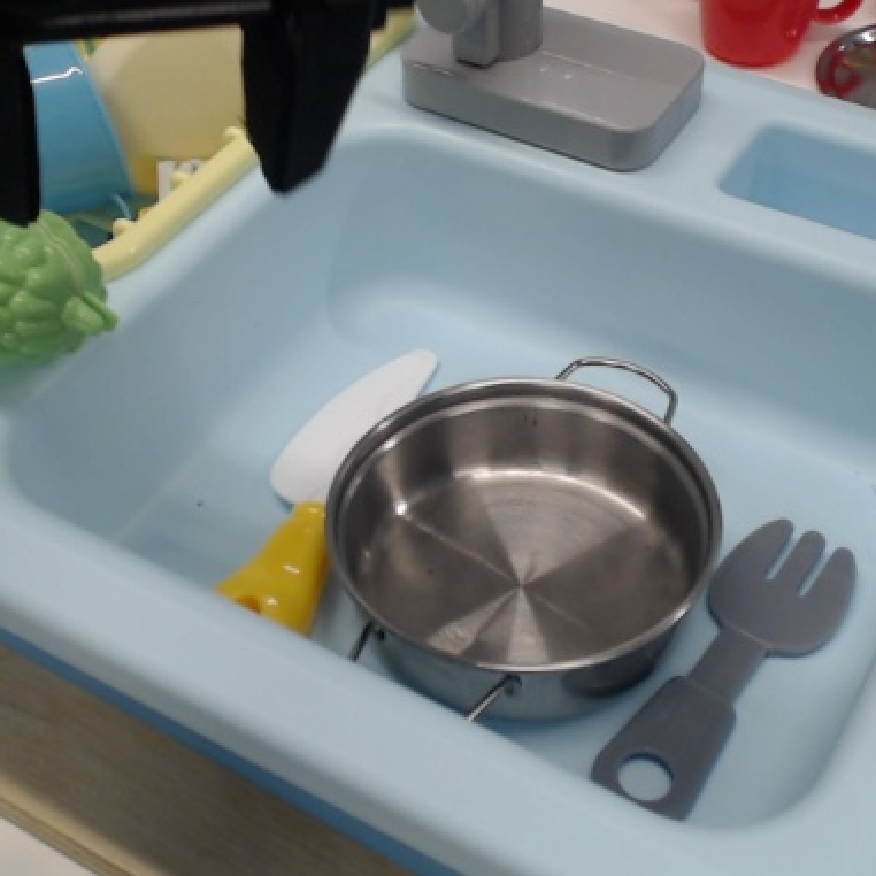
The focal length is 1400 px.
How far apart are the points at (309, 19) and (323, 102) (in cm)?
2.1
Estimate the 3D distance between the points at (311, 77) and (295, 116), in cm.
1.1
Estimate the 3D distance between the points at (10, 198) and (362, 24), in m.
0.074
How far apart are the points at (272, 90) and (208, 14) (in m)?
0.031
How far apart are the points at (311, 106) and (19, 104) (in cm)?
5.5
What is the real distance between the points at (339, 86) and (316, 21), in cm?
1.7
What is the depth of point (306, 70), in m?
0.263
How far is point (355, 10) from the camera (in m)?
0.255
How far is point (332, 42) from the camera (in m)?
0.260
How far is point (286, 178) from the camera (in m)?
0.288
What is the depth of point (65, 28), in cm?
24.7
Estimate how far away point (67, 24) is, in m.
0.246
